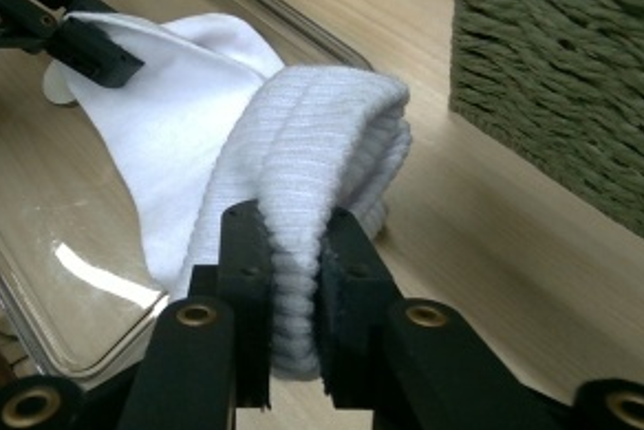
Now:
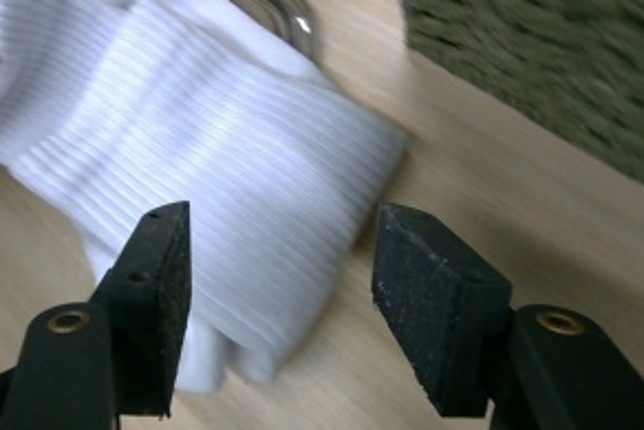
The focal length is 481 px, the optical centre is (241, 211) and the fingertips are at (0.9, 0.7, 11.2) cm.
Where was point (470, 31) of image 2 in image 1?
[502, 103]
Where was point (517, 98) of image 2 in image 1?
[533, 154]
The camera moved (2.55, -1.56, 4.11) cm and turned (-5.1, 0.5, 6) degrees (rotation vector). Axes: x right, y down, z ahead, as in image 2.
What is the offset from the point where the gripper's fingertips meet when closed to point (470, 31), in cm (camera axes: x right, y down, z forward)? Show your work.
Match in image 1: (502, 103)
Lens distortion: small
With the camera's turn undone = (502, 103) rotated by (5.1, -0.5, -6) degrees = (488, 30)
Shift in x = 488 - 470 = 18 px
Pixels from centre = 488 - 241 = 247 px
Depth = (focal length * move right - pixels from centre * move ahead) / shift = (481 * 2.55 - 247 * 4.11) / 18 = (1226.55 - 1015.17) / 18 = 211.38 / 18 = 11.7 cm
Right of the camera = (x - centre x) * depth / focal length = (470 - 241) * 11.7 / 481 = 5.6 cm
Down from the camera = (y - centre y) * depth / focal length = (31 - 211) * 11.7 / 481 = -4.4 cm
From the fingertips = (right, down, depth) - fingertips = (5.6, -4.4, 11.7) - (0.9, 0.7, 11.2) = (4.7, -5.1, 0.5) cm
Between the fingers? no
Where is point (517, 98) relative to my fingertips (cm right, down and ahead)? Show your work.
Match in image 1: (533, 154)
Lens distortion: small, but the shift is too small to rely on once the turn is undone
Depth by eye ~ 13.0 cm
Right of the camera = (x - centre x) * depth / focal length = (517 - 241) * 13.0 / 481 = 7.5 cm
Down from the camera = (y - centre y) * depth / focal length = (98 - 211) * 13.0 / 481 = -3.1 cm
From the fingertips = (right, down, depth) - fingertips = (7.5, -3.1, 13.0) - (0.9, 0.7, 11.2) = (6.6, -3.8, 1.8) cm
Between the fingers? no
